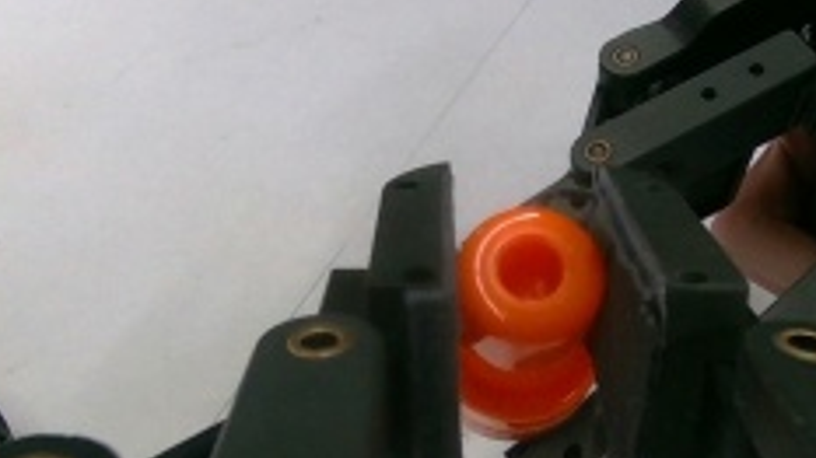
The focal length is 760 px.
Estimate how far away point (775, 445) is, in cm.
6.8
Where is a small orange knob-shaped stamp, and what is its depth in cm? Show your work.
Position in the image: (527, 256)
Opposite edges: (532, 208), (532, 431)
Size in the image = 431 − 208 = 223 px
Physical size ≈ 3.1 cm
Depth = focal length × physical size ÷ size in the image = 760 × 3.1 ÷ 223 = 10.6 cm
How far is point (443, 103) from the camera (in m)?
0.308
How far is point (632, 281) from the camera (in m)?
0.091
